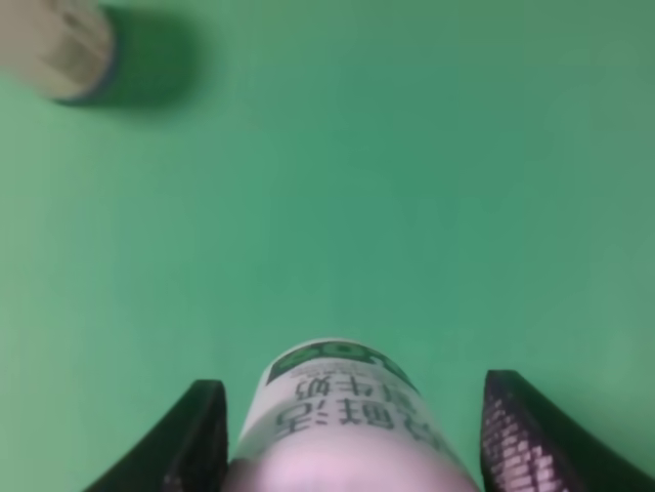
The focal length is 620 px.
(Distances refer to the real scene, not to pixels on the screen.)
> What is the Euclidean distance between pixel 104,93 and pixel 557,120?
27.2 cm
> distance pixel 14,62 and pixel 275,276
18.3 cm
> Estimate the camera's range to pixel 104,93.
39.6 cm
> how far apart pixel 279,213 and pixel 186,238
5.8 cm
